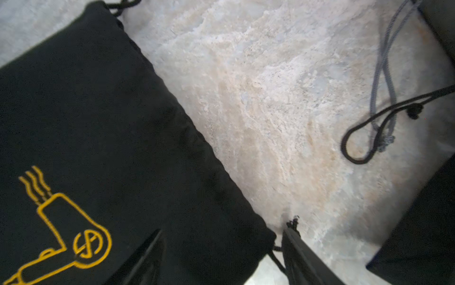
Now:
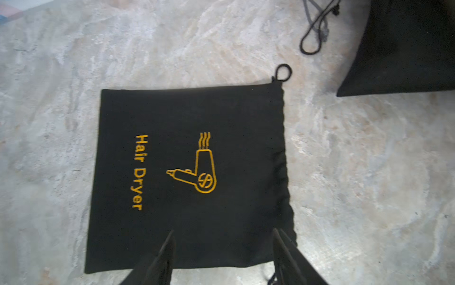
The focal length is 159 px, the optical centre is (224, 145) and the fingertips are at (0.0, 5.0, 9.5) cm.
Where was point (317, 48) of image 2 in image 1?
[364, 156]
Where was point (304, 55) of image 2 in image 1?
[342, 157]
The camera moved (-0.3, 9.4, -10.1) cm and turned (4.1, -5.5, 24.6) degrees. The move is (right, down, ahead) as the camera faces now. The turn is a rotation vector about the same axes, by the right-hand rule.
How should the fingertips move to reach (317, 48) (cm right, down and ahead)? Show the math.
In image 1: (364, 156)
Lens distortion: small
With the camera's turn undone = (364, 156) rotated by (-4.1, 5.5, -24.6) degrees = (386, 101)
Disparity in x = 386 − 317 = 69 px
Pixels from centre = 386 − 224 = 162 px
Depth = (focal length × move right − pixels from centre × move ahead) ÷ disparity = (159 × (-0.3) − 162 × (-10.1)) ÷ 69 = (-47.7 − (-1636.2)) ÷ 69 = 1588.5 ÷ 69 = 23.0 cm
Right of the camera ≈ 13.5 cm
Down from the camera ≈ -13.0 cm
Offset = (right, down, depth) − fingertips = (13.5, -13.0, 23.0) − (0.0, 5.0, 9.5) = (13.5, -18.0, 13.5) cm
If I closed now, would that point be between the fingertips? no
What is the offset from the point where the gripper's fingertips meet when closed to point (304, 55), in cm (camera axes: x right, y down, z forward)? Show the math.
In image 1: (342, 157)
Lens distortion: small
With the camera's turn undone = (342, 157) rotated by (-4.1, 5.5, -24.6) degrees = (363, 112)
Disparity in x = 363 − 304 = 59 px
Pixels from centre = 363 − 224 = 139 px
Depth = (focal length × move right − pixels from centre × move ahead) ÷ disparity = (159 × (-0.3) − 139 × (-10.1)) ÷ 59 = (-47.7 − (-1403.9)) ÷ 59 = 1356.2 ÷ 59 = 23.0 cm
Right of the camera ≈ 11.7 cm
Down from the camera ≈ -12.2 cm
Offset = (right, down, depth) − fingertips = (11.7, -12.2, 23.0) − (0.0, 5.0, 9.5) = (11.7, -17.2, 13.5) cm
If I closed now, would that point be between the fingertips? no
